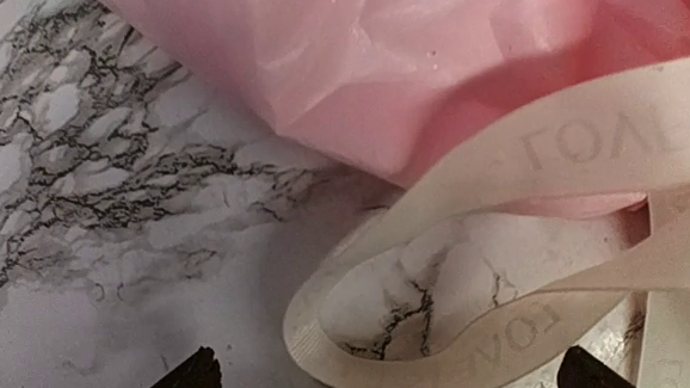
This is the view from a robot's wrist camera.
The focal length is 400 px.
Is the pink paper @ (383,11) on the right-hand or left-hand side of the cream lettered ribbon @ (657,129) in this picture?
(A) left
(B) right
(A)

Is the pink paper @ (383,11) a place that the cream lettered ribbon @ (657,129) reaches by moving closer to the camera or farther from the camera?
(A) farther
(B) closer
(A)

Vertically in the frame, which direction is the pink paper @ (383,11) from the cream lettered ribbon @ (657,129): down or up?
(A) up
(B) down
(A)

